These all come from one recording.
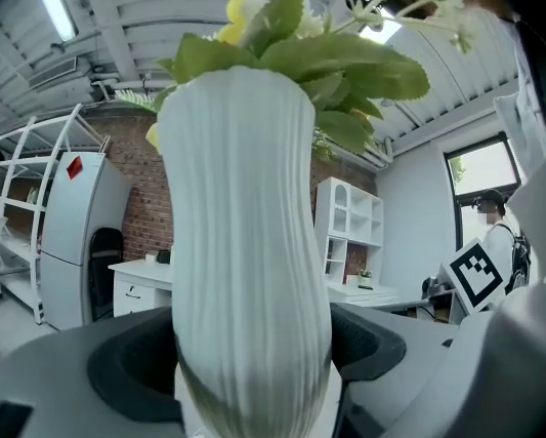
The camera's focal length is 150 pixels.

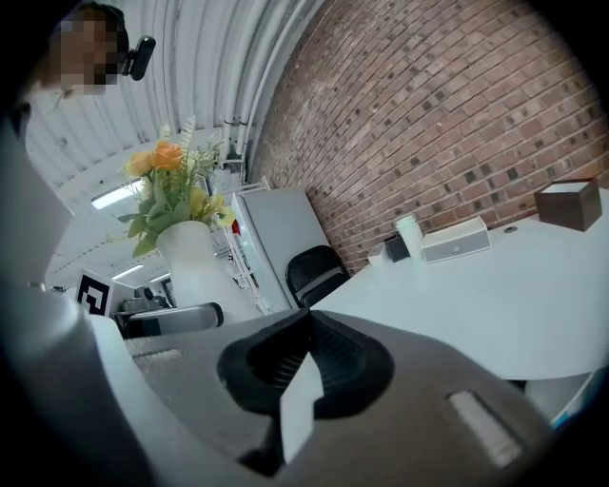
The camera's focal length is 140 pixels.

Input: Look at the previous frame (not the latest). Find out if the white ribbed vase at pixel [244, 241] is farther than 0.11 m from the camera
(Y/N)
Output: N
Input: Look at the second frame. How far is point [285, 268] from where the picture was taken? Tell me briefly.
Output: Relative to the camera, point [285, 268] sits at a depth of 0.93 m.
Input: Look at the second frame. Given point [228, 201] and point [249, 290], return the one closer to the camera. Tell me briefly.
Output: Of point [249, 290] and point [228, 201], the one nearer the lens is point [228, 201].
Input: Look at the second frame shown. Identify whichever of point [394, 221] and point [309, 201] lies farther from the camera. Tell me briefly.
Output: For point [394, 221] versus point [309, 201], the deeper object is point [309, 201].
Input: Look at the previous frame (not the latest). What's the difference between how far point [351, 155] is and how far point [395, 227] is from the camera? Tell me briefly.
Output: Point [351, 155] sits deeper in the scene than point [395, 227], by 0.32 m.
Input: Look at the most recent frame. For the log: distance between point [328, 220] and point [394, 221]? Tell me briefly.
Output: The 3D distance between point [328, 220] and point [394, 221] comes to 0.55 m.
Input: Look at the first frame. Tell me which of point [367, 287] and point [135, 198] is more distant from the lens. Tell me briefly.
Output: Of the pair point [367, 287] and point [135, 198], the one farther out is point [367, 287].
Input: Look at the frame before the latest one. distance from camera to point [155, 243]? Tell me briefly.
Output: The z-distance from the camera to point [155, 243] is 1.31 m.
